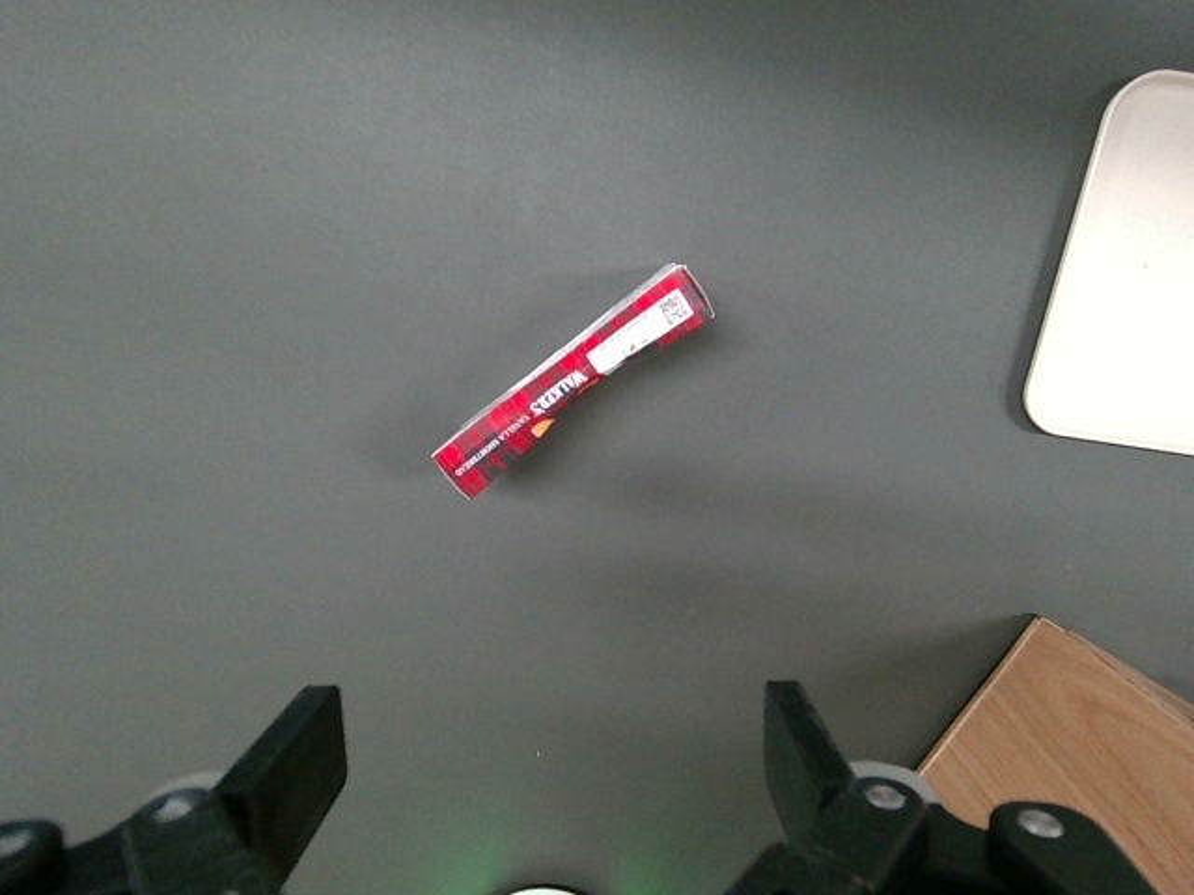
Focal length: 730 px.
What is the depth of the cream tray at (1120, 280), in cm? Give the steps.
Physical span: about 25.2 cm
Edge pixels: (1108, 103), (1108, 442)
Span in pixels = 442 - 103 = 339 px
Depth = focal length * physical span / span in pixels = 730 * 25.2 / 339 = 54.3 cm
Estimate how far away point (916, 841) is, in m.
0.095
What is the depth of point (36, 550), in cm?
62.9
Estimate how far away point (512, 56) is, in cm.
52.4
